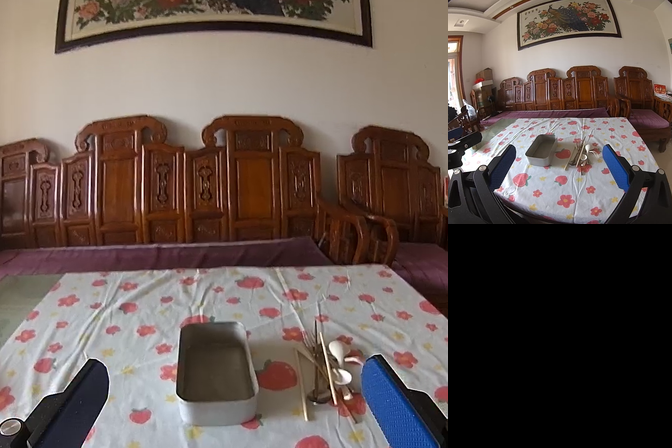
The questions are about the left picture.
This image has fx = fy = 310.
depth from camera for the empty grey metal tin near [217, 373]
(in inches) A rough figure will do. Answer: 20 inches or so.
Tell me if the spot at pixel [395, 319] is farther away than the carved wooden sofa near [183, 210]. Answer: no
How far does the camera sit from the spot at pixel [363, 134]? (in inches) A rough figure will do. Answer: Looks like 62 inches.
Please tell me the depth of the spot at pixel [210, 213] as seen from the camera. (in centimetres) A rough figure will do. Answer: I'd say 159 centimetres.
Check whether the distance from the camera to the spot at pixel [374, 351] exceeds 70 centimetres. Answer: no
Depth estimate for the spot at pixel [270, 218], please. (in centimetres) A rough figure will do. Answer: The camera is 159 centimetres from the spot at pixel [270, 218].
